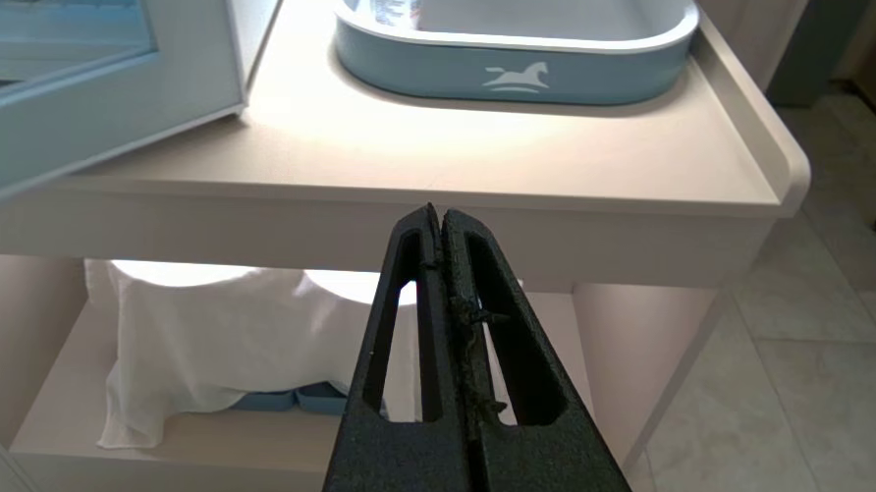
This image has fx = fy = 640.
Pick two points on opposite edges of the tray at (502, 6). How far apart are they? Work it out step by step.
Physical size: about 33.1 cm
Endpoints: (336, 0), (698, 15)
Size in the image = sqrt((698 - 336)^2 + (15 - 0)^2) = 362 px
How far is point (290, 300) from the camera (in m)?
0.767
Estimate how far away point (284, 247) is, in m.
0.538
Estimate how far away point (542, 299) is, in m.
1.058
